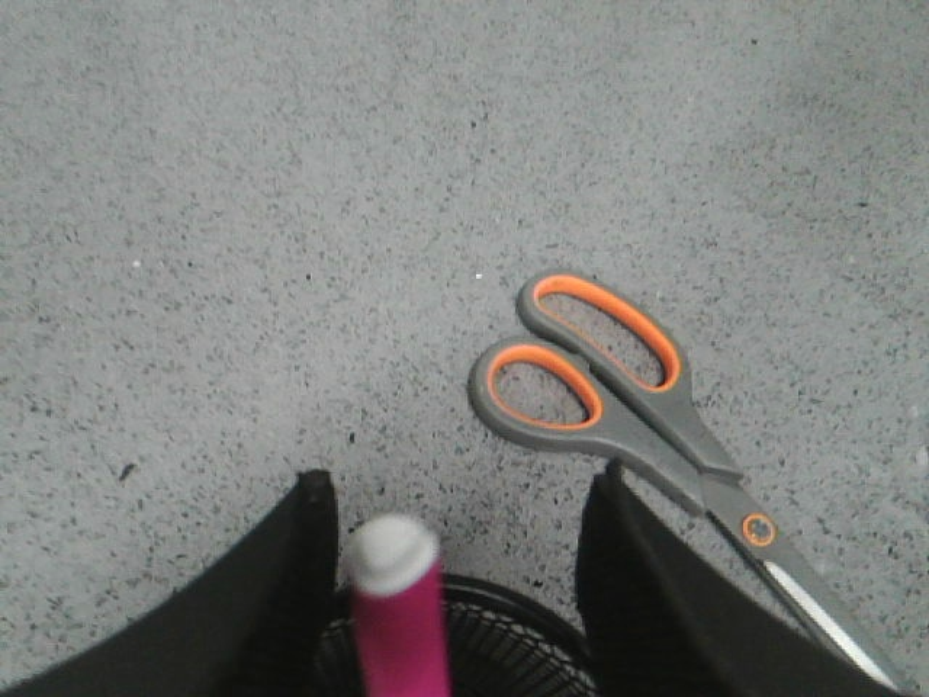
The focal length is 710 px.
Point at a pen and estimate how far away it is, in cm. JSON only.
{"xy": [395, 612], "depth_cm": 12.0}
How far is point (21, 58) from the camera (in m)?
0.341
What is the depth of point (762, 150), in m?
0.364
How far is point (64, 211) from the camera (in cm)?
29.6
